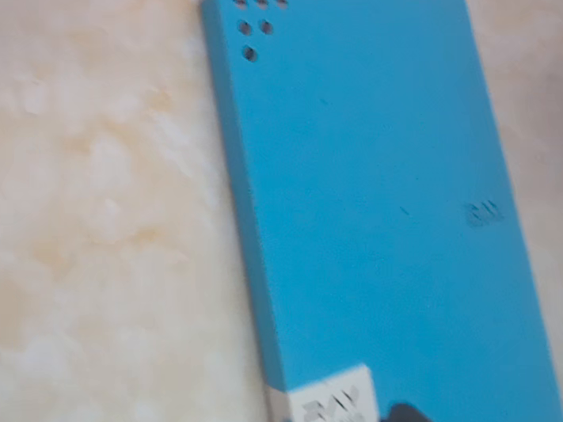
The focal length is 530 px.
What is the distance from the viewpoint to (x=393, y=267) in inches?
14.61

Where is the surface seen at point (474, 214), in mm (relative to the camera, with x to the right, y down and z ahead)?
(125, -1, 428)

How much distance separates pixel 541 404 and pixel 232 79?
1.012 feet

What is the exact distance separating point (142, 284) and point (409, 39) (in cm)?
24.9

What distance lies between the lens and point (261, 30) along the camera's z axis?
319 mm

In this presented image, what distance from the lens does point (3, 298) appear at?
0.786 ft

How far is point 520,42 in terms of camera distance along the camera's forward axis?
0.498 meters

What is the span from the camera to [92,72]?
270mm

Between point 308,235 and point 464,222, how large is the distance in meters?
0.139

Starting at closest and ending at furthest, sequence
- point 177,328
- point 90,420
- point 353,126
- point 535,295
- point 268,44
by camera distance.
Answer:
point 90,420 → point 177,328 → point 268,44 → point 353,126 → point 535,295

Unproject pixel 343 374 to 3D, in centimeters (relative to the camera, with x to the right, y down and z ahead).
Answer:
(2.8, 8.3, 33.7)

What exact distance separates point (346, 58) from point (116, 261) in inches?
7.58

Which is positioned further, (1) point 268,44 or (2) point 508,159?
(2) point 508,159

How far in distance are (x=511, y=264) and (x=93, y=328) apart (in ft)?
1.009

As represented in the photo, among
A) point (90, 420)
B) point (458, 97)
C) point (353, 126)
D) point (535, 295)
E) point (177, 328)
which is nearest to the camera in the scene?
point (90, 420)

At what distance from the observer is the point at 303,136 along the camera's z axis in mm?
333

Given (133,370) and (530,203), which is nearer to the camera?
(133,370)

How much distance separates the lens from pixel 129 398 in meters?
0.279

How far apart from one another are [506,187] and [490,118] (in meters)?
0.048

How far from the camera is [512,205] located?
0.457 meters

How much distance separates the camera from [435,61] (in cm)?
41.7

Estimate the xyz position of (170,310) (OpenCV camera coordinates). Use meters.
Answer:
(-0.062, 0.051, 0.295)

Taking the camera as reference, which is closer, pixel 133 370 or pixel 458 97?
pixel 133 370
